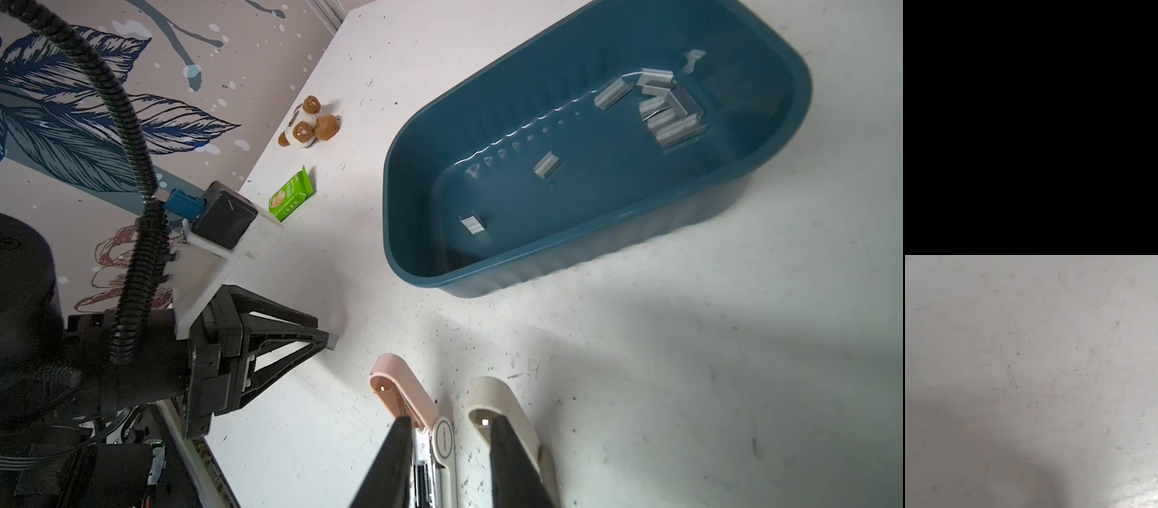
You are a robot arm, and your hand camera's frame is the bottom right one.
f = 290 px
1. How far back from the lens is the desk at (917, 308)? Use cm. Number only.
11.6
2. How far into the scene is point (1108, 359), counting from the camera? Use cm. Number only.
11.1
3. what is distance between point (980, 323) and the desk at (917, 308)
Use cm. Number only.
2.5
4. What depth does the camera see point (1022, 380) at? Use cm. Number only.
11.4
